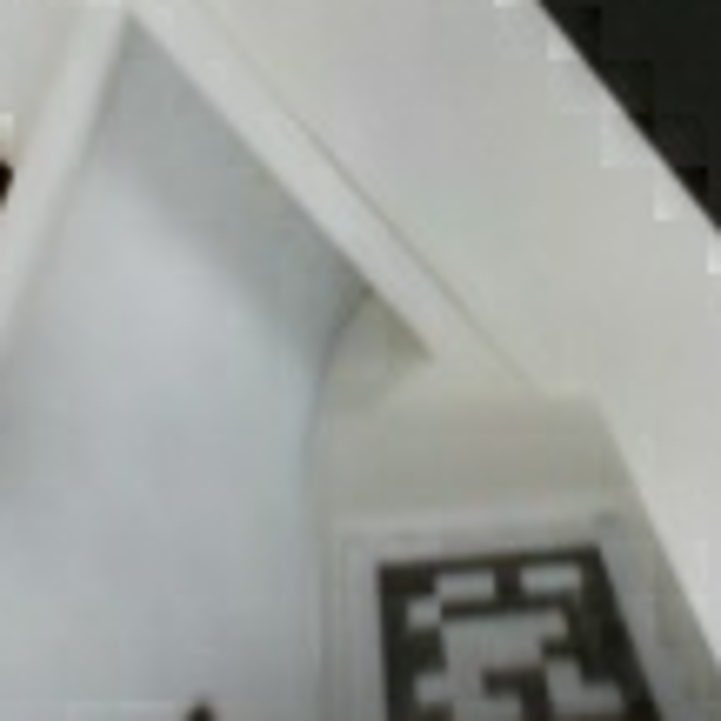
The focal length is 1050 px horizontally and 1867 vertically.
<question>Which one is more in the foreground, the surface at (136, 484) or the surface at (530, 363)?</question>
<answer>The surface at (530, 363).</answer>
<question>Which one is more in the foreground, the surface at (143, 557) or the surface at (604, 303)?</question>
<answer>The surface at (604, 303).</answer>
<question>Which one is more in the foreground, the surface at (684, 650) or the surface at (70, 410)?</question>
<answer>The surface at (684, 650).</answer>
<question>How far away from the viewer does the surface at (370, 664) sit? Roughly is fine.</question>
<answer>3 inches.</answer>
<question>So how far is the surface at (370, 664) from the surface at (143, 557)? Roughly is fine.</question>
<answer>3 inches.</answer>
